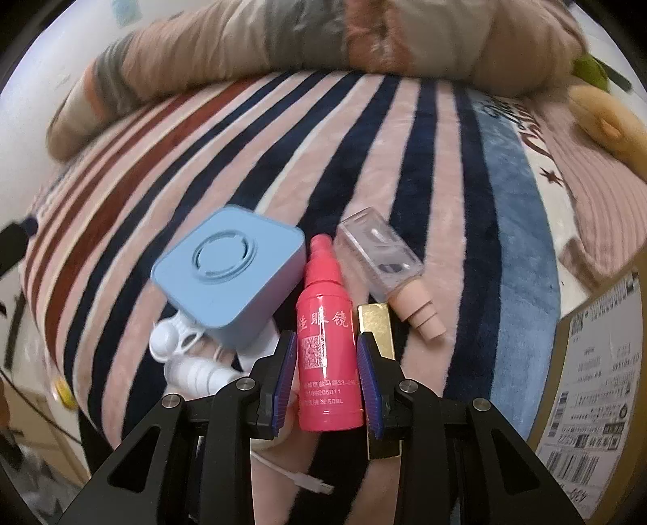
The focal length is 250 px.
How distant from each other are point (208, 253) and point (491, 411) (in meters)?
0.162

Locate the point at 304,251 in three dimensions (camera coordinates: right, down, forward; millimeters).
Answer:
(-11, -15, 147)

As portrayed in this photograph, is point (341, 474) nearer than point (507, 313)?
Yes

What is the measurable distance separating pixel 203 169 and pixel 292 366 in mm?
243

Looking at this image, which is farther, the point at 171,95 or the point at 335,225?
the point at 171,95

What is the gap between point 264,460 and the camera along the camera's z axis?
4.37 inches

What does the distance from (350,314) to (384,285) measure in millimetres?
26

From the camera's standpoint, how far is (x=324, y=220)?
0.187 m

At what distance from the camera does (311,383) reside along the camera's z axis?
0.112m

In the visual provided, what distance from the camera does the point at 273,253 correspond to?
138mm

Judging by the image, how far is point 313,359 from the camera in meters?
0.116

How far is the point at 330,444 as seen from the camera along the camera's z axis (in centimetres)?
11.6

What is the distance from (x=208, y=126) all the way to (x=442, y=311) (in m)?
0.386

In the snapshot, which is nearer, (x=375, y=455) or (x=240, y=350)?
(x=375, y=455)

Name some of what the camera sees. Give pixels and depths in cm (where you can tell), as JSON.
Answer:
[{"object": "light blue square box", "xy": [229, 275], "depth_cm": 13.1}, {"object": "pink spray bottle", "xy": [323, 282], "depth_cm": 13.9}, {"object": "white cable", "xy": [290, 476]}, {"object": "gold stick", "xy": [374, 320], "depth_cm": 13.4}, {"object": "open cardboard box", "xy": [598, 384]}, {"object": "beige cap", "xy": [414, 304], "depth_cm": 13.0}]

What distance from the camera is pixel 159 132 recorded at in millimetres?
326

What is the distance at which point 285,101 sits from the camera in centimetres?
31.1

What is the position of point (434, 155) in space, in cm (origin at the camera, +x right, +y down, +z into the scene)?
(11.7, -12.6, 21.9)
